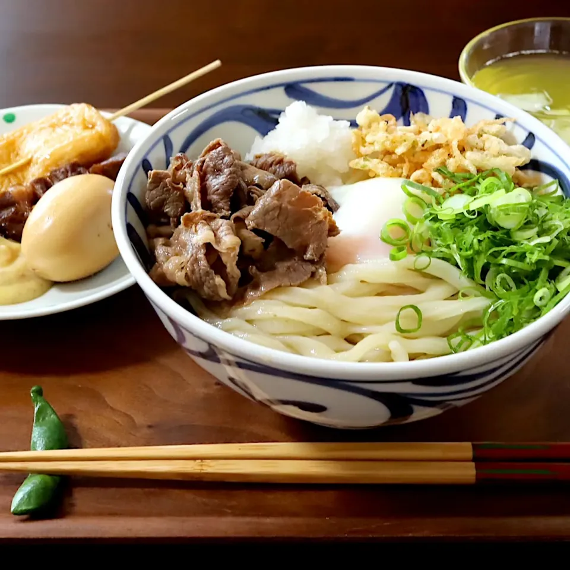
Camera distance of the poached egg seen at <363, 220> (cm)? I'd say 33.8 centimeters.
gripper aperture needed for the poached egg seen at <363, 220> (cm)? 3.9 centimeters
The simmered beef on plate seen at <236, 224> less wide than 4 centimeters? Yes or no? no
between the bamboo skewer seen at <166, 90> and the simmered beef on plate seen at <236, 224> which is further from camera The more distant is the bamboo skewer.
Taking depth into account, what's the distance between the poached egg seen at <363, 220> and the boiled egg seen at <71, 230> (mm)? 128 millimeters or so.
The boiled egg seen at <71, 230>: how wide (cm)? It measures about 4.0 centimeters.
